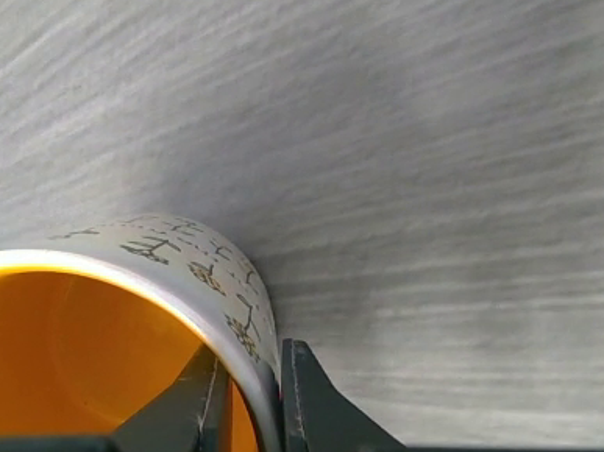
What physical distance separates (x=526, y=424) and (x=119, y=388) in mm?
121

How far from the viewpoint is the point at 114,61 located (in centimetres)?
23.8

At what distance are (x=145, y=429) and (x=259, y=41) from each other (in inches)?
5.65

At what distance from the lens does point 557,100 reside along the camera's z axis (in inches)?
5.97

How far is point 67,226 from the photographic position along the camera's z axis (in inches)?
11.22

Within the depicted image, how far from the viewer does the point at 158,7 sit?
219 mm

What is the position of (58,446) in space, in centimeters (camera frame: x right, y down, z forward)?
(-1.4, 1.3, 3.3)

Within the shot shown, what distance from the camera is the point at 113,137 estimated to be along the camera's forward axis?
0.821 ft

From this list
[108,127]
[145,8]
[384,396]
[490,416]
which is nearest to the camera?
[490,416]

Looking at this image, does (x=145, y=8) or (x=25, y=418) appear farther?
(x=145, y=8)

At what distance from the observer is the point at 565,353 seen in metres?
0.164

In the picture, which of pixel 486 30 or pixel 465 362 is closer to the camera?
pixel 486 30

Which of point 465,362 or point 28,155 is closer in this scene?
point 465,362

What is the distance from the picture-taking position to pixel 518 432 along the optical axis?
177 mm

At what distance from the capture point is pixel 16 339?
154 mm

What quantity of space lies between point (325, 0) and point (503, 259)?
0.089m

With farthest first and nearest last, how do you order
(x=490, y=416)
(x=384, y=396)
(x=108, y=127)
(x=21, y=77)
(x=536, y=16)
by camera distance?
1. (x=21, y=77)
2. (x=108, y=127)
3. (x=384, y=396)
4. (x=490, y=416)
5. (x=536, y=16)

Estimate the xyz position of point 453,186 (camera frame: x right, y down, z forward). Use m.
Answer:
(0.041, -0.011, 0.171)

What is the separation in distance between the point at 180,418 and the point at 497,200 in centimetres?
11.0

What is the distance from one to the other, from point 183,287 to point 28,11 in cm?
20.5

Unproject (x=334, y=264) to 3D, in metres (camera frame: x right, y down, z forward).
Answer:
(0.011, 0.013, 0.201)

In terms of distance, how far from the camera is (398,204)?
0.183 m

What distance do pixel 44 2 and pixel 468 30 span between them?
0.182 metres
